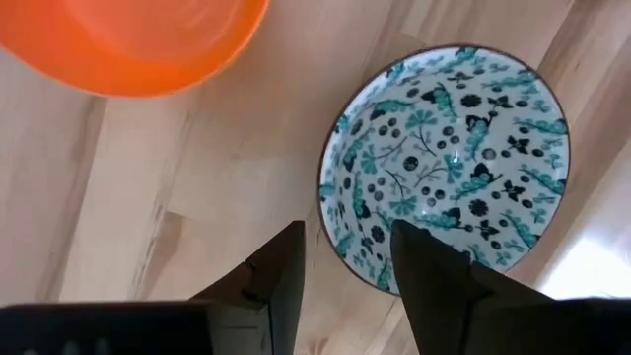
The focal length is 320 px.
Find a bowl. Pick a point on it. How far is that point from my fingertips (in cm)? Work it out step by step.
Where the fingertips would meet: at (352, 233), depth ≈ 10.9 cm
Bowl: at (446, 158), depth ≈ 19.2 cm
Ahead = object depth - fingertip depth = 19.2 - 10.9 = 8.3 cm
Right of the fingertips ≈ 6.4 cm
Down from the fingertips ≈ -3.0 cm
Total distance = sqrt(ahead^2 + right^2 + down^2) = sqrt(8.3^2 + 6.4^2 + (-3.0)^2) = 10.9 cm
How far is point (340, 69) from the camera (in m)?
0.180
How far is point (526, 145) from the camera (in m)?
0.163
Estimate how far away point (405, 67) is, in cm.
13.3
